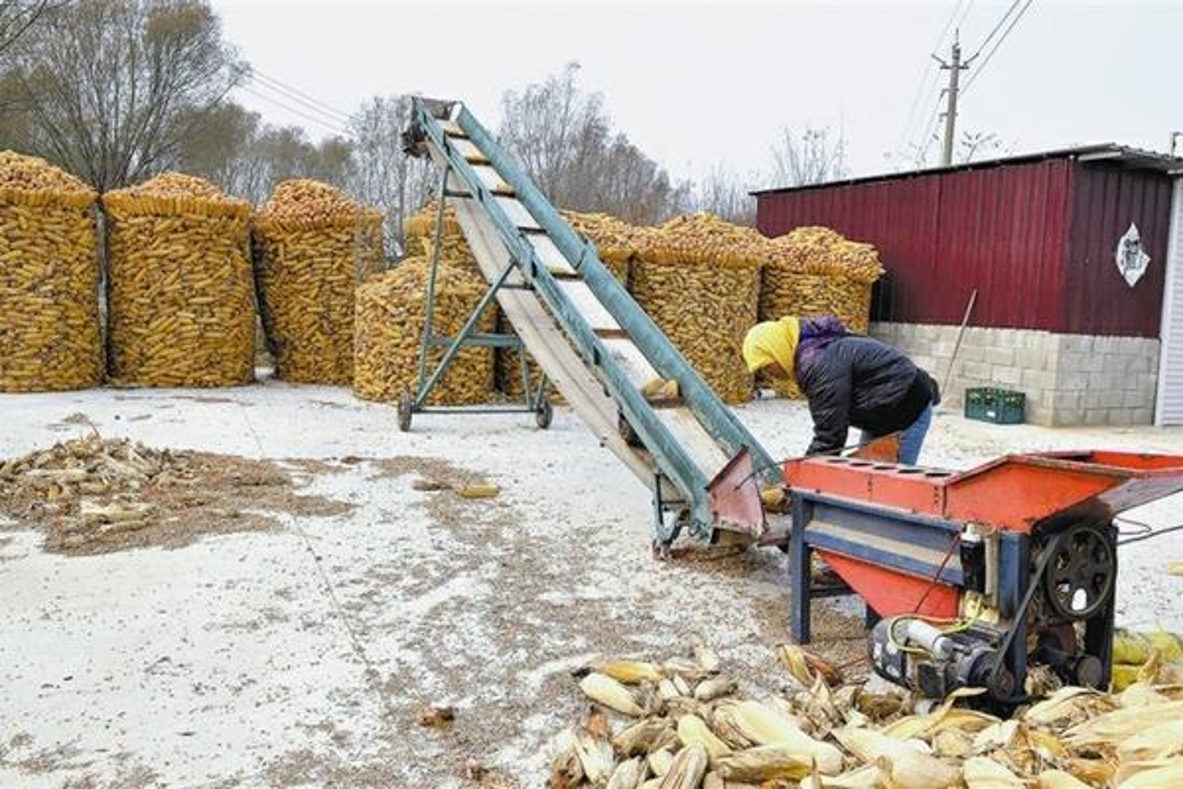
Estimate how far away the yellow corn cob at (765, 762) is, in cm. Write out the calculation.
Edges: (718, 764), (815, 764)
Physical size ~ 27.0 cm
Apparent size = 815 - 718 = 97 px
Focal length ~ 940 px
Depth = focal length * physical size / apparent size = 940 * 27.0 / 97 = 261.6 cm
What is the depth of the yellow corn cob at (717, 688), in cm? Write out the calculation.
Edges: (693, 695), (735, 682)
Physical size ~ 15.9 cm
Apparent size = sqrt((735 - 693)**2 + (695 - 682)**2) = 44 px
Depth = focal length * physical size / apparent size = 940 * 15.9 / 44 = 339.7 cm
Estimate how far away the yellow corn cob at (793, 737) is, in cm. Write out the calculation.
Edges: (728, 706), (842, 766)
Physical size ~ 39.5 cm
Apparent size = sqrt((842 - 728)**2 + (766 - 706)**2) = 129 px
Depth = focal length * physical size / apparent size = 940 * 39.5 / 129 = 287.8 cm
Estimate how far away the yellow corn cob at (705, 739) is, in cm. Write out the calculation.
Edges: (679, 716), (721, 758)
Physical size ~ 18.2 cm
Apparent size = sqrt((721 - 679)**2 + (758 - 716)**2) = 59 px
Depth = focal length * physical size / apparent size = 940 * 18.2 / 59 = 290.0 cm
